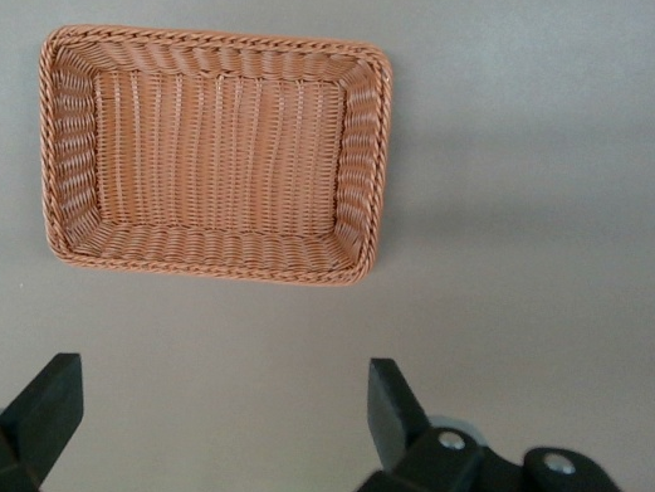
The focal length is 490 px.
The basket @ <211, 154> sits 54.4 cm from the camera.
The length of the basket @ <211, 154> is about 34.6 cm.
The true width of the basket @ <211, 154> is 24.3 cm.
